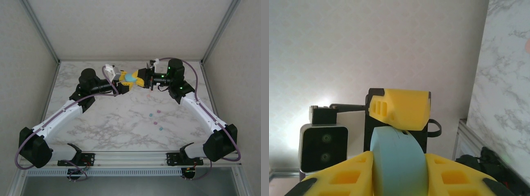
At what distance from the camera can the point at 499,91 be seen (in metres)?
0.526

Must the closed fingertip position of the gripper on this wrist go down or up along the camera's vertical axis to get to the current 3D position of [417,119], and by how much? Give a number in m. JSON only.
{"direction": "up", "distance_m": 0.022}

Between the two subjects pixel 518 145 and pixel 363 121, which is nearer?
pixel 363 121

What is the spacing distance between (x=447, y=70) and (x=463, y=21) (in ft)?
0.676

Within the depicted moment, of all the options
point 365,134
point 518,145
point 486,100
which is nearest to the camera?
point 365,134

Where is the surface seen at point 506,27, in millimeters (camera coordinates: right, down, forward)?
(336, -225, 501)

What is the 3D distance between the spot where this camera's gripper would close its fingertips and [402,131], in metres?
0.017

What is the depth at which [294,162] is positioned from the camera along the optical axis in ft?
2.539

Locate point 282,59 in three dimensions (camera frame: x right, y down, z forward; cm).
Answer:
(-46.2, -15.5, 62.9)

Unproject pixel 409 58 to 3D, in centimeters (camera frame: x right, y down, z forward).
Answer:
(4.4, -17.2, 68.1)

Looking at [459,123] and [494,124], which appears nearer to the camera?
[494,124]

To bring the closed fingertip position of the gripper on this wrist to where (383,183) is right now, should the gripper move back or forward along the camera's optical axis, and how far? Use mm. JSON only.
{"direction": "back", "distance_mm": 23}

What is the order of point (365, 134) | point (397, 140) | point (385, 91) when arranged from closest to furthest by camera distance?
1. point (397, 140)
2. point (385, 91)
3. point (365, 134)

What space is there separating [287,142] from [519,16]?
1005 mm

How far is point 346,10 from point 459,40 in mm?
469

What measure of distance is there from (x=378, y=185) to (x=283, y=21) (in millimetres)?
745

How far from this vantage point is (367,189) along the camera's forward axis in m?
0.068

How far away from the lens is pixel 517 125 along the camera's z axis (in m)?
0.449

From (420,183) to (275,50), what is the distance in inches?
30.18

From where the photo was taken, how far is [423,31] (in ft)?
2.158

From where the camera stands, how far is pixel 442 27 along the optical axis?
2.174 feet

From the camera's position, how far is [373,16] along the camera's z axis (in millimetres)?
619

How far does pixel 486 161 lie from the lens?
0.547 meters

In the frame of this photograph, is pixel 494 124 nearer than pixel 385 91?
No

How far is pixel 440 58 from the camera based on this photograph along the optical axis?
2.289 feet

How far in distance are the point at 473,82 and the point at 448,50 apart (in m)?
0.195

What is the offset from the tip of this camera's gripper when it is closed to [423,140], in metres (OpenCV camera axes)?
(0.025, 0.009, 0.082)
